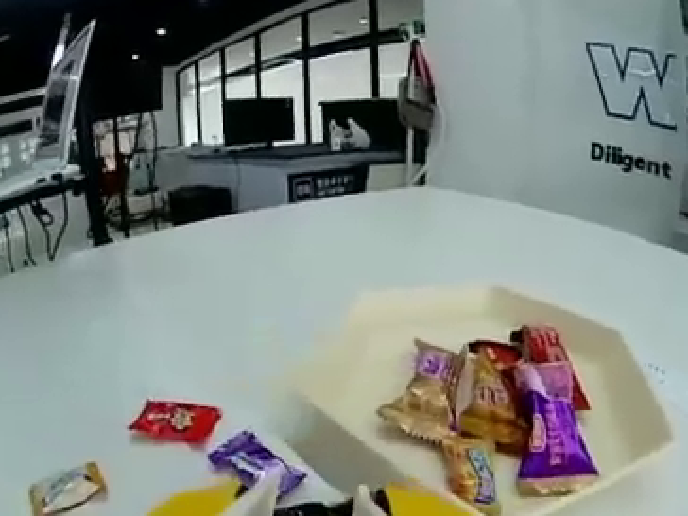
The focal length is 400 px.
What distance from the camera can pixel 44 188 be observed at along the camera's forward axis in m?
0.447

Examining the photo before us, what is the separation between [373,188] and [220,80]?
3.799 meters

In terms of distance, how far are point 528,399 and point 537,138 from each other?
2.448 meters

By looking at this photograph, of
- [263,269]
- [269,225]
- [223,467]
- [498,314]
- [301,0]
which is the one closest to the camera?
[223,467]

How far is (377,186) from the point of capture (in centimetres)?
240.0

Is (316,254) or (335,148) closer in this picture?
(316,254)

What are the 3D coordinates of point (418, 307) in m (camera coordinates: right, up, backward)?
(0.055, -0.035, -0.285)

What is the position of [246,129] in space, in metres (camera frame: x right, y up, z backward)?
(-0.652, 0.904, -2.595)

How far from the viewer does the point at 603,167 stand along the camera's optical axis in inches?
77.00

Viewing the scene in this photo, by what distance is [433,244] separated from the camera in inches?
20.41

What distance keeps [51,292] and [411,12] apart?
3.465 m

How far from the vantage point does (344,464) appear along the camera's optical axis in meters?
0.169

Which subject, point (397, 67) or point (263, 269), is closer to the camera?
point (263, 269)

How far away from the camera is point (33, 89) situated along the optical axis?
4.231 m

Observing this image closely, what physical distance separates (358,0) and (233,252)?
12.121 feet

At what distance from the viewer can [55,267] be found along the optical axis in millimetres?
442

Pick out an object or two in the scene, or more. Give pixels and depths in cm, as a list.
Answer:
- red packet (174, 420): 18.0 cm
- white table (17, 382): 20.4 cm
- pale hexagonal tray (624, 399): 17.9 cm
- gold packet (68, 490): 12.9 cm
- purple packet (254, 460): 15.6 cm

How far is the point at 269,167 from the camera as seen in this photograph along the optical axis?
82.45 inches
